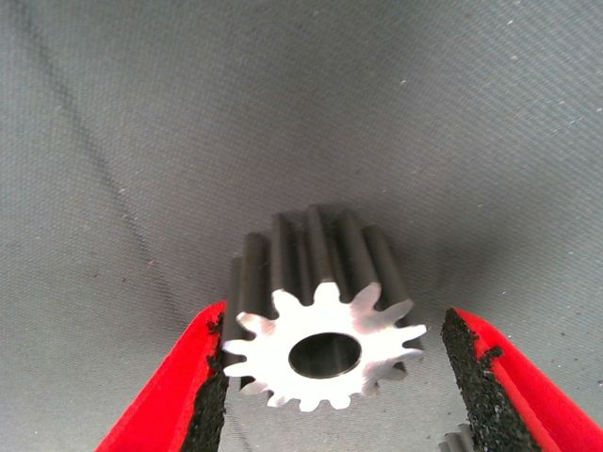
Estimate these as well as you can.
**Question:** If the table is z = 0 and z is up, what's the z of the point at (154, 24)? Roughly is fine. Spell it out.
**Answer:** zero centimetres

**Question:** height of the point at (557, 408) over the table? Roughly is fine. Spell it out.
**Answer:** four centimetres

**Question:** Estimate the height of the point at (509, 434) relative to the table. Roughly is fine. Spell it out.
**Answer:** four centimetres

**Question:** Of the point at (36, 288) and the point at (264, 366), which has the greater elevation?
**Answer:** the point at (264, 366)

